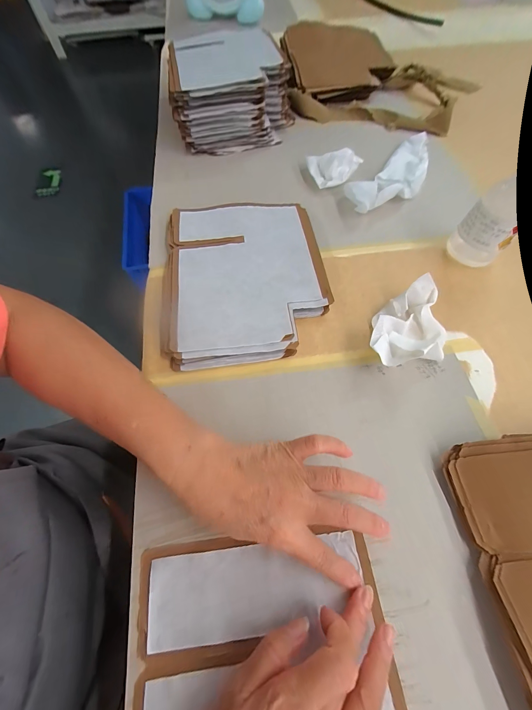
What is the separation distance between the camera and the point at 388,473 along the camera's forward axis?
0.971 feet

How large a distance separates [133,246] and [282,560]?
1.226 metres

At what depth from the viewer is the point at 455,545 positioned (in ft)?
0.852

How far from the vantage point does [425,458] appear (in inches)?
11.78

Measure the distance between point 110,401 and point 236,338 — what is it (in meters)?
0.152

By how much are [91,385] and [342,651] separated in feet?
0.832

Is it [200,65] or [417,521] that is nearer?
[417,521]

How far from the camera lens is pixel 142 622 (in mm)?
233

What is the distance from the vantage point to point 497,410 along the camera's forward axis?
313mm

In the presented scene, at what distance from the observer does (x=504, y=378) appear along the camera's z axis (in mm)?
331

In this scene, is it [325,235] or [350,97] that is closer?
[325,235]

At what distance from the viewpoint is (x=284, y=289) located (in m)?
0.372

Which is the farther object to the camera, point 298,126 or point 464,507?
point 298,126

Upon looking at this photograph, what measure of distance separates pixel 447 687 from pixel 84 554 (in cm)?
32.2

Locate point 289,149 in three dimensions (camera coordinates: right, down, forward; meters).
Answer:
(0.044, -0.392, 0.558)

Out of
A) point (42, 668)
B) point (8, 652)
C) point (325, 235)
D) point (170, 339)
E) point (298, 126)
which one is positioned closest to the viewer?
point (8, 652)

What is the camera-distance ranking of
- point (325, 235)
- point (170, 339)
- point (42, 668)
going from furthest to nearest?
point (325, 235)
point (170, 339)
point (42, 668)

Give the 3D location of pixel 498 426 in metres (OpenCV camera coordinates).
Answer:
(0.241, 0.074, 0.303)

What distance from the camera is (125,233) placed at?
1.173 meters

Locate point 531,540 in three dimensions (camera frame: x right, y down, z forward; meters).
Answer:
(0.216, 0.150, 0.238)

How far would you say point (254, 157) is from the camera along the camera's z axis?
21.64 inches

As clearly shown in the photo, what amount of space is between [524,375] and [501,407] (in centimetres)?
5.5

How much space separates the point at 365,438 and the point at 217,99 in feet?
1.832
